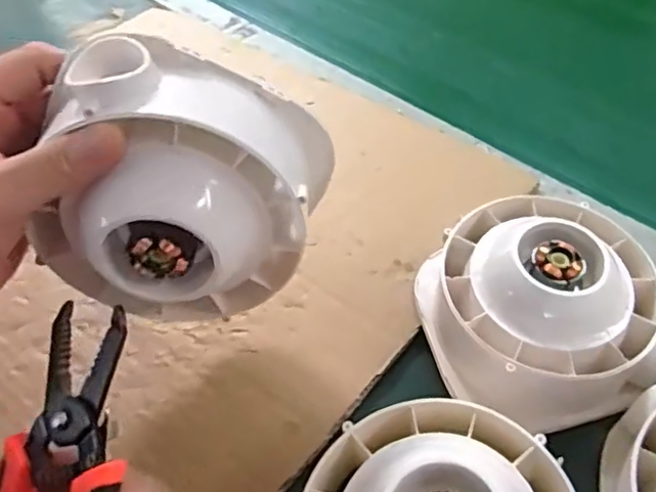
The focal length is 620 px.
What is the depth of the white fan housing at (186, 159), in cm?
30.3
